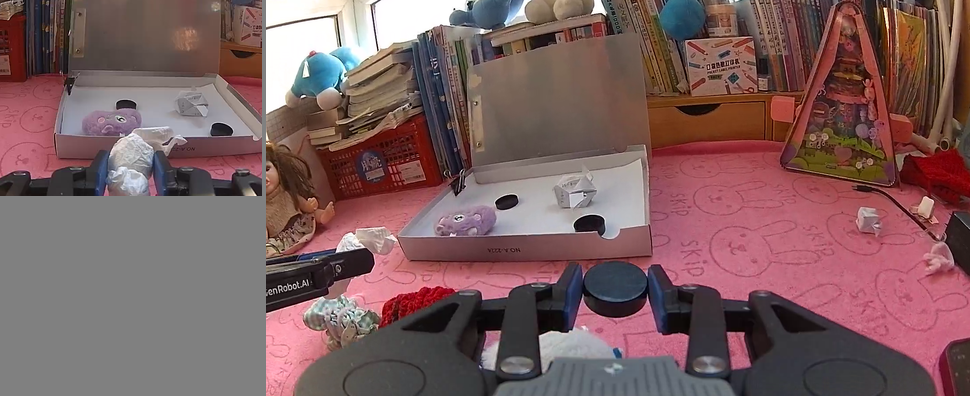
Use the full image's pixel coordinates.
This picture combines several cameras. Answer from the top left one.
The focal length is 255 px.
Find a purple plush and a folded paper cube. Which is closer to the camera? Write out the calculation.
Purple plush: at (111, 121), depth ≈ 30.9 cm
Folded paper cube: at (191, 103), depth ≈ 39.2 cm
Compare the depths: 30.9 < 39.2
Closer: purple plush
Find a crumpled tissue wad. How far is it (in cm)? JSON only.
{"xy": [130, 172], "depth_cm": 12.4}
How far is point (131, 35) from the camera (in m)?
0.504
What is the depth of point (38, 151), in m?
0.297
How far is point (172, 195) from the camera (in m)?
0.100
